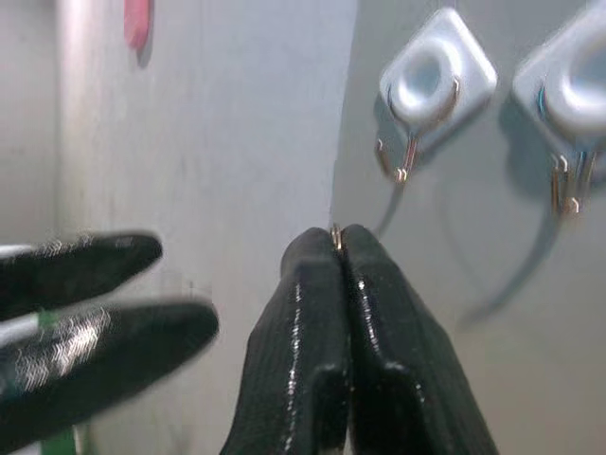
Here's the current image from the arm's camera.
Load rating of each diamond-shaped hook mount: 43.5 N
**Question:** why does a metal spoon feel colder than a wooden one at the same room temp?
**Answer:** Metal conducts heat away from your hand faster than wood does.

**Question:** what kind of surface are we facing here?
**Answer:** A plain pale grey panel

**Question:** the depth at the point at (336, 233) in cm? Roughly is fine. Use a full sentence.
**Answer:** The distance between the lens and the point at (336, 233) is 10 cm.

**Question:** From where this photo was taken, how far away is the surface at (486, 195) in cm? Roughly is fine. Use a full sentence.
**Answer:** The depth of the surface at (486, 195) is 13 cm.

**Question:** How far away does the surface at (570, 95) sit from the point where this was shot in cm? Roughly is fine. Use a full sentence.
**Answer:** Along the camera's viewing axis, the surface at (570, 95) is 11 cm out.

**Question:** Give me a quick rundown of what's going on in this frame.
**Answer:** Glossy black gripper fingers reach in from the bottom and left, with the central pair closed together and a bit of copper-coloured metal showing at the tip. Ahead of them is a pale grey surface with two diamond-shaped hook mounts on the right. A reddish item shows at the top left, and there are some green and white bits at the lower left edge.

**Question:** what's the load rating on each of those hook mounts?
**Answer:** 43.5 N

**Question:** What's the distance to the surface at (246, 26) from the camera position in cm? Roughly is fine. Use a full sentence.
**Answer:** From where the picture was taken, the surface at (246, 26) is about 29 cm away.

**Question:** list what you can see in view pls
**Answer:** Black gripper fingers, two diamond-shaped mounts with metal hooks, a pale grey panel, a reddish item, and some green and white bits at the edge.

